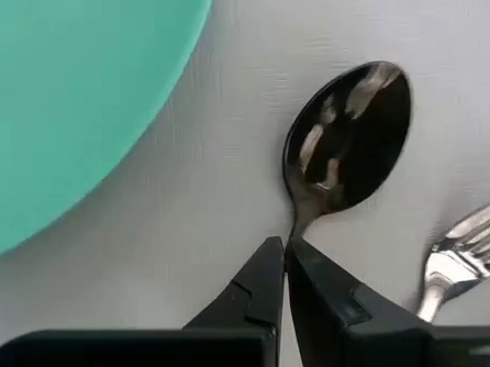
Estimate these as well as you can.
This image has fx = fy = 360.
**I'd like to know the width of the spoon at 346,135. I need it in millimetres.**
38 millimetres

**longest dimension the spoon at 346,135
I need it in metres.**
0.06 metres

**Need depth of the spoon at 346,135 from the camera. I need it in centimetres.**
12 centimetres

